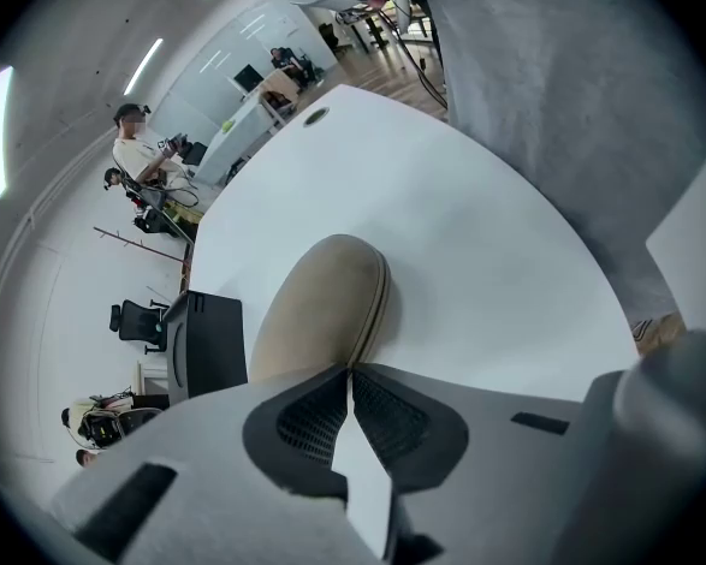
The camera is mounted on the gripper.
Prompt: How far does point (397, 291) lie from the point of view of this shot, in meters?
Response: 0.137 meters or so.

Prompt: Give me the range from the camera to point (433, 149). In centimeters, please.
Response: About 15.4 centimeters.

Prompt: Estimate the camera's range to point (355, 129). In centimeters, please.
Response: Approximately 21.6 centimeters.

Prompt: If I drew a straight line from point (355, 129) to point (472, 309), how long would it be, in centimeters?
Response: Roughly 27.6 centimeters.

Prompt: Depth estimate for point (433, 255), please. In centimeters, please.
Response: The camera is 13.0 centimeters from point (433, 255).

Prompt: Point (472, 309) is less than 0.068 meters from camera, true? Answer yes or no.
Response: No.

